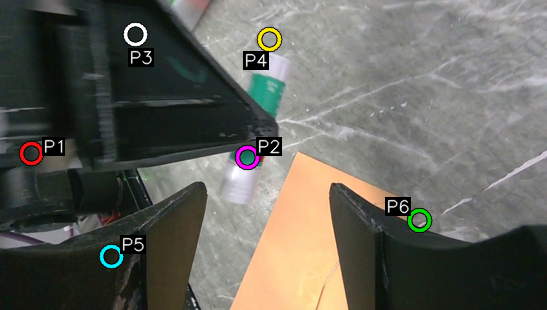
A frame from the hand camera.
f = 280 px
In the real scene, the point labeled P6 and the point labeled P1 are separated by 28 cm, point to point.
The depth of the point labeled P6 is 26 cm.
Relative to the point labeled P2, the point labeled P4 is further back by 18 cm.
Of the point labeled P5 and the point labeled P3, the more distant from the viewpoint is the point labeled P3.
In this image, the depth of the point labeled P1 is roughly 8 cm.
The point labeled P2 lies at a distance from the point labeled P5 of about 9 cm.
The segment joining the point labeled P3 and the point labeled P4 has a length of 24 cm.
